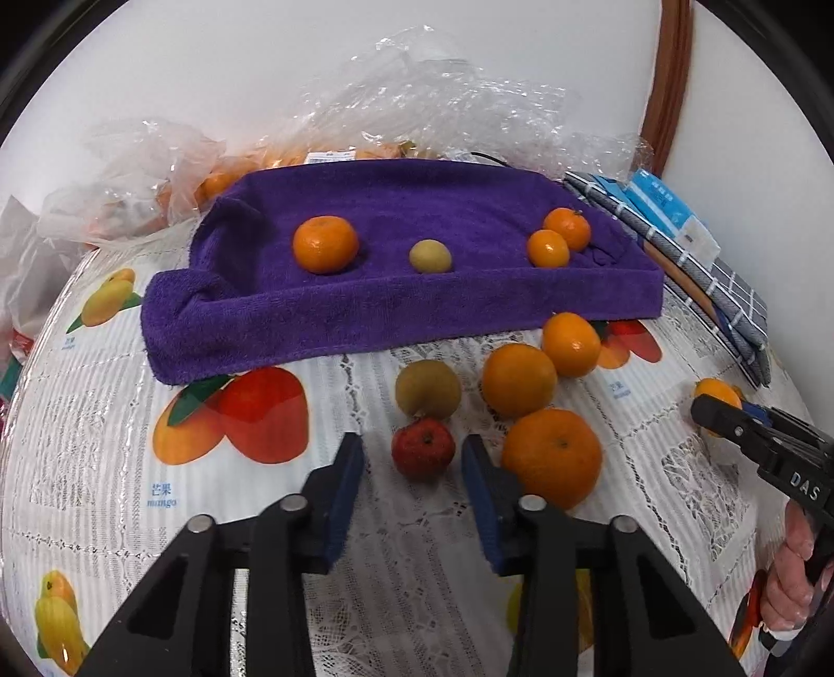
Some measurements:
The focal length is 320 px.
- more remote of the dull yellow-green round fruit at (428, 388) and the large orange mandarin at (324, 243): The large orange mandarin.
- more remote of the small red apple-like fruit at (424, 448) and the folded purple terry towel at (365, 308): The folded purple terry towel.
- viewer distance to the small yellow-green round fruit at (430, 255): 185 millimetres.
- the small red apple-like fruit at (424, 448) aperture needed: 24 millimetres.
